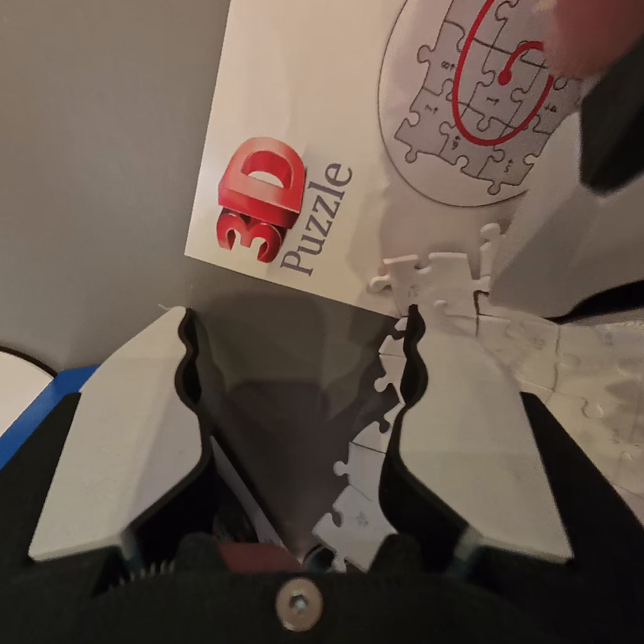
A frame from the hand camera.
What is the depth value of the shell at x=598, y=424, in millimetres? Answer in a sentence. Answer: The camera is 122 millimetres from the shell at x=598, y=424.
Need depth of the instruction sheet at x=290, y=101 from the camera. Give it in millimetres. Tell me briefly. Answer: 104 millimetres.
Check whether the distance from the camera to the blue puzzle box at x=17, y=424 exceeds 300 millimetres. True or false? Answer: False.
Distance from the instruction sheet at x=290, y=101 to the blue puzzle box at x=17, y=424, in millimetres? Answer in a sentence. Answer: That's roughly 137 millimetres.
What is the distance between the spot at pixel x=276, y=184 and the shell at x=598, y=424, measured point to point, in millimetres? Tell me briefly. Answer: Roughly 122 millimetres.
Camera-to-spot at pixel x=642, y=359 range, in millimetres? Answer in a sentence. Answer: It's 116 millimetres away.
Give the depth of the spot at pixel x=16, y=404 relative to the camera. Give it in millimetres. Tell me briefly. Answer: Close to 154 millimetres.
